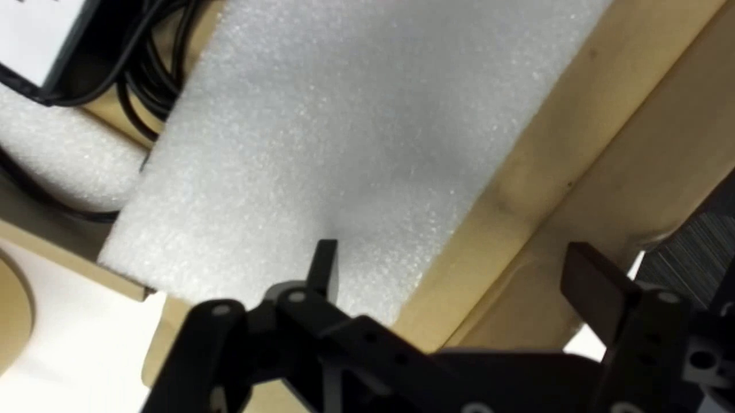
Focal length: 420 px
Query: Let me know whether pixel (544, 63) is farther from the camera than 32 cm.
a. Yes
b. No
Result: b. No
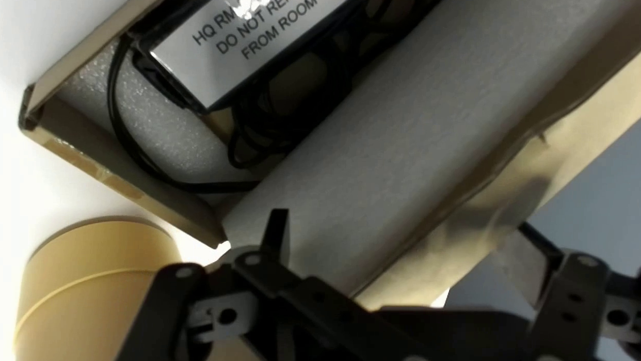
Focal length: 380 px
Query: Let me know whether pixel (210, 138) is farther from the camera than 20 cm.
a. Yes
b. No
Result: a. Yes
